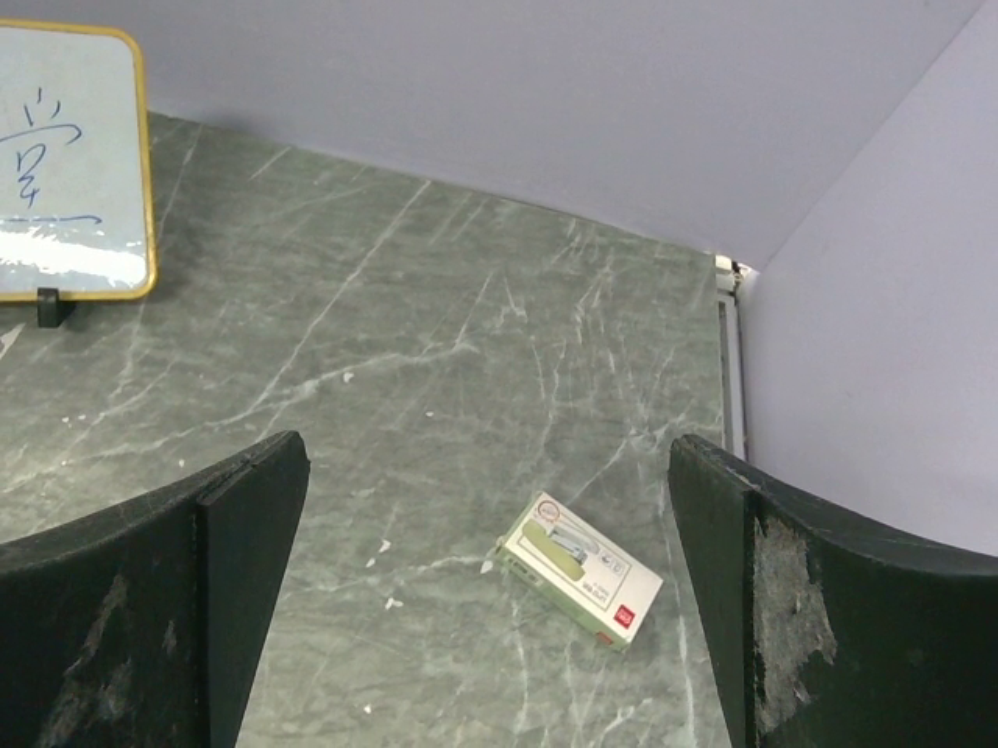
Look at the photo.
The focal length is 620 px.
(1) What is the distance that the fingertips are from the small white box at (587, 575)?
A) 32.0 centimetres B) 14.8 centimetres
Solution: A
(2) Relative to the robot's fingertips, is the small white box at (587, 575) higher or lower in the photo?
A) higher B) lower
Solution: B
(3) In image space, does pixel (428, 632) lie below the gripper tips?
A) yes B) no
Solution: A
